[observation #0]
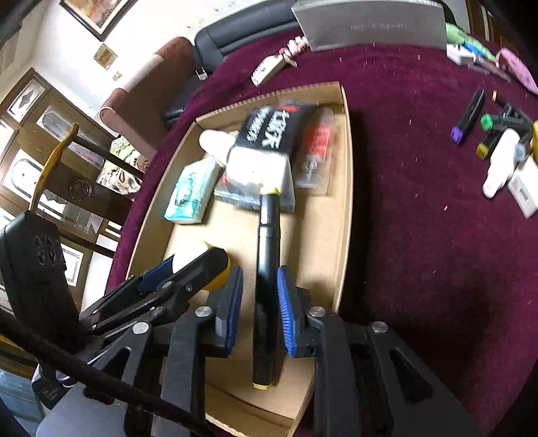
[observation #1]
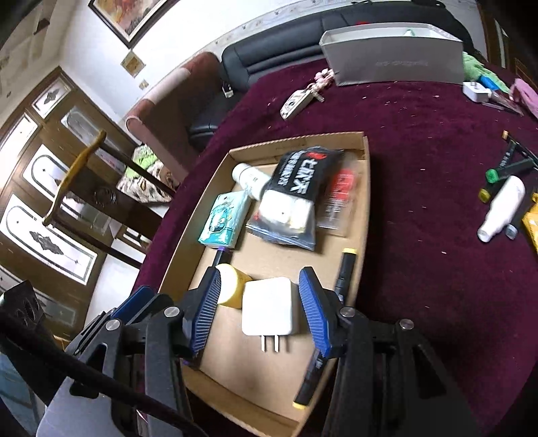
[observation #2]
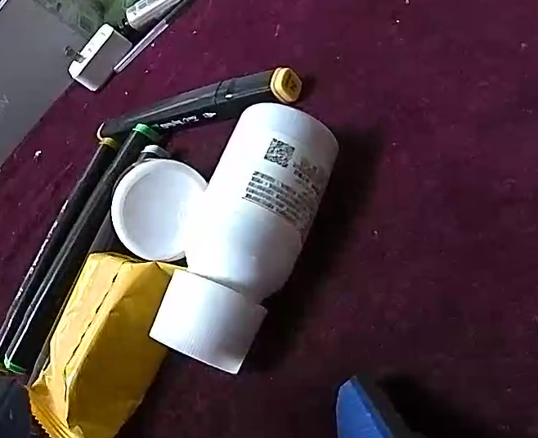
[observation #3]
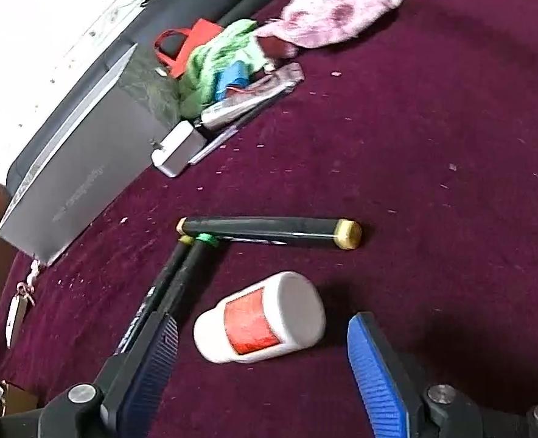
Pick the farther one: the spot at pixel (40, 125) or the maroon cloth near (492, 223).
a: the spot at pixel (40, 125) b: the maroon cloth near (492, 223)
a
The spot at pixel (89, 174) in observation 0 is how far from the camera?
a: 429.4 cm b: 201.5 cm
b
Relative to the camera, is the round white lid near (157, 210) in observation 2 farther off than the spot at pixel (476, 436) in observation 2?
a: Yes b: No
a
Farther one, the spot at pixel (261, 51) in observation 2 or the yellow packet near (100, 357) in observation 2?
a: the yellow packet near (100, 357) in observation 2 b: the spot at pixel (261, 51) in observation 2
b
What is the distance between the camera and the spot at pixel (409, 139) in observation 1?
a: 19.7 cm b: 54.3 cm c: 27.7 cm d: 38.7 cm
a
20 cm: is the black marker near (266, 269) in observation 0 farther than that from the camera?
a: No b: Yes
a
